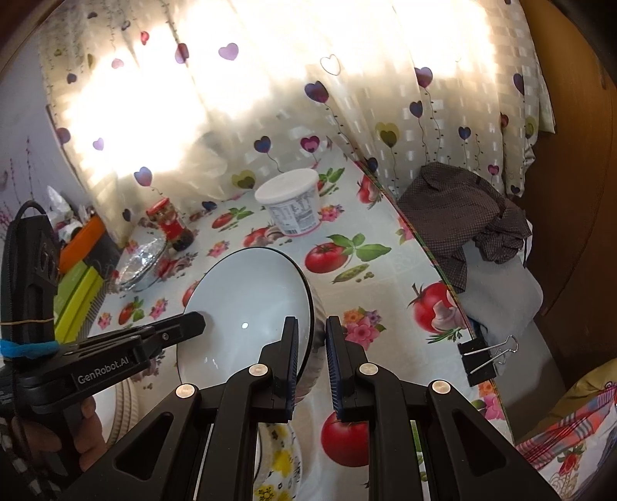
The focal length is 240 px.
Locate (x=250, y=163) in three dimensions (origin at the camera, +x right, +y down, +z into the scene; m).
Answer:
(-0.156, -0.267, 0.592)

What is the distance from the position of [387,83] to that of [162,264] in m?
0.700

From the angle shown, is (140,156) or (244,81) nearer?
(244,81)

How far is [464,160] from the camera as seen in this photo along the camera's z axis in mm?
603

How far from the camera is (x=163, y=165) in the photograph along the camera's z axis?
53.6 cm

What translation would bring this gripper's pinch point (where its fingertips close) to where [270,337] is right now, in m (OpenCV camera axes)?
(-0.029, 0.019, 0.040)

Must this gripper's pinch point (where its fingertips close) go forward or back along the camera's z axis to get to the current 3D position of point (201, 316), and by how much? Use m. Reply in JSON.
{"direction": "forward", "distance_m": 0.039}

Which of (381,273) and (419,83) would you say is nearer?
(381,273)

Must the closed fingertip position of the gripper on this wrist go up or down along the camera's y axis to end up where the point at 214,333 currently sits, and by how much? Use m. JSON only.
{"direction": "down", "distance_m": 0.020}

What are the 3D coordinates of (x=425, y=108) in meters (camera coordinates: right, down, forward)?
(0.327, -0.430, 0.501)

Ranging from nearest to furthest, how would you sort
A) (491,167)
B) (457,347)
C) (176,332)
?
(176,332) < (457,347) < (491,167)

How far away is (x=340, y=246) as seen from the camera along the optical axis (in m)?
0.372

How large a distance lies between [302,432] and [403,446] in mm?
199

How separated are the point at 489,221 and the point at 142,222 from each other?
3.325 feet

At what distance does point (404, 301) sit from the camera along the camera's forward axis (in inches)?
10.48

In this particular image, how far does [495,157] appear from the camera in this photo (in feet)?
1.698

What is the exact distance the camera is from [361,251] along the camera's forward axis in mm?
350

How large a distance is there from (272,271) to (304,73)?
21.90 inches

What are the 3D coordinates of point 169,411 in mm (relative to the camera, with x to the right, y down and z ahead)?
(-41, 44, 51)

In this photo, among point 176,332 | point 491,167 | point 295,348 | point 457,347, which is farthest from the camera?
point 491,167

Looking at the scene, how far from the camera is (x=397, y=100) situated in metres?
0.458

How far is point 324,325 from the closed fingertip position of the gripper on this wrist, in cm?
1.5

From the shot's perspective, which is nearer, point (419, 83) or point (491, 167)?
point (419, 83)

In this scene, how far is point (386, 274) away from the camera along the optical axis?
30.4 cm

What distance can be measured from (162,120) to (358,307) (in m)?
0.661

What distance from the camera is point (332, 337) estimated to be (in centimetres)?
10.2

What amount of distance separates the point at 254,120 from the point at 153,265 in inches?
16.65
